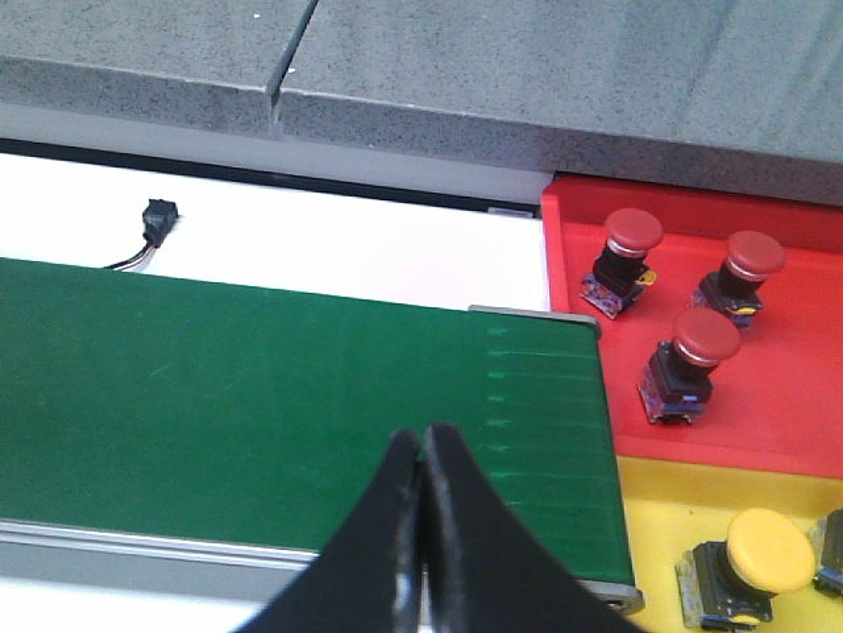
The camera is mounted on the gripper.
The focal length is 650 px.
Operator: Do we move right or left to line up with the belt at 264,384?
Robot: left
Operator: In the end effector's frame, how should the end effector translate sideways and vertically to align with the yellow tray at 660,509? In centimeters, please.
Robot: 13.7 centimeters to the right / 17.6 centimeters down
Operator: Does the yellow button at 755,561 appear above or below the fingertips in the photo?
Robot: below
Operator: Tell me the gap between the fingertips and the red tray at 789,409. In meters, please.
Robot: 0.402 meters
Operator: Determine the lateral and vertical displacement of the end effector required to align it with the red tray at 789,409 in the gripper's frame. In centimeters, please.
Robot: 24.2 centimeters to the right / 14.9 centimeters down
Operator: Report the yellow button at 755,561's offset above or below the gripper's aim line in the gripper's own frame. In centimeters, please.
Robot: 13.6 centimeters down
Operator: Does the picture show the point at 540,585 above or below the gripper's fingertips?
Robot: below
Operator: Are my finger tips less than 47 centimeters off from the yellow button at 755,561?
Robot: yes
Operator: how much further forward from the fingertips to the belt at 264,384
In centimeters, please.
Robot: 19.9 centimeters
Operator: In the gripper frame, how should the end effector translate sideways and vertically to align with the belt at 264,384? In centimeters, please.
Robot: 8.3 centimeters to the left / 8.6 centimeters down
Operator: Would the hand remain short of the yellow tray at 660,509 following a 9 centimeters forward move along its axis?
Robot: yes
